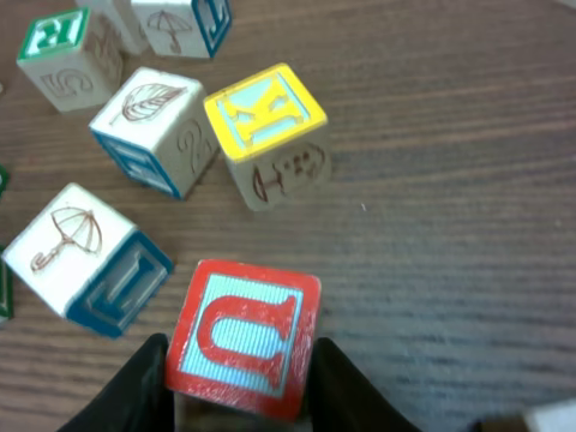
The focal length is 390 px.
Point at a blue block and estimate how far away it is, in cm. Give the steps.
Position in the image: (120, 289)
Opposite edges: (90, 327), (156, 247)
Apparent size = sqrt((156 - 90)^2 + (327 - 247)^2) = 104 px
Physical size: about 2.8 cm
Depth = focal length * physical size / apparent size = 390 * 2.8 / 104 = 10.5 cm
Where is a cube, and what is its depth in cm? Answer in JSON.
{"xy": [91, 264], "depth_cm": 10.2}
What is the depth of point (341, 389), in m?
0.068
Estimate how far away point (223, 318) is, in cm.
8.7
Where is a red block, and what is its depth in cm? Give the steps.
Position in the image: (240, 346)
Opposite edges: (229, 404), (257, 267)
Apparent size = sqrt((257 - 229)^2 + (404 - 267)^2) = 140 px
Physical size: about 3.0 cm
Depth = focal length * physical size / apparent size = 390 * 3.0 / 140 = 8.4 cm
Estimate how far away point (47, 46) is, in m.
0.159
